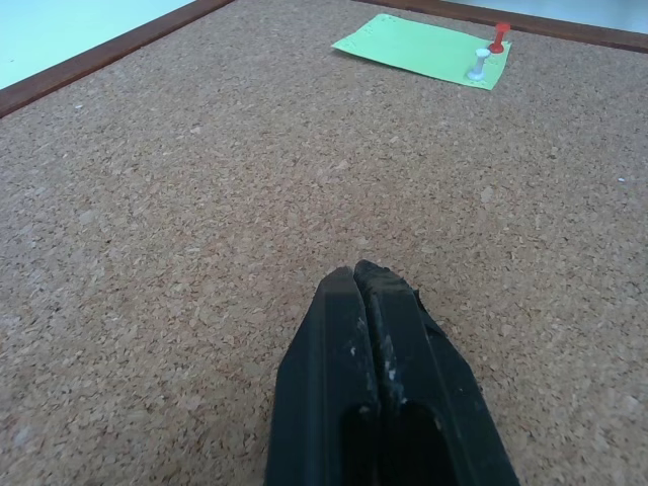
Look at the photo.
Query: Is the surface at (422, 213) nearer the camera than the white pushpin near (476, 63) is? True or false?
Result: True.
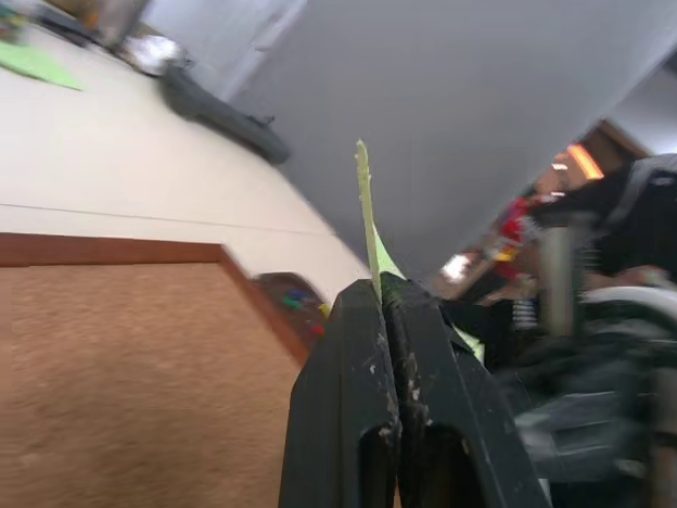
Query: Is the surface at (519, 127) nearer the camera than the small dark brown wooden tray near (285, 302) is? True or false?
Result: False.
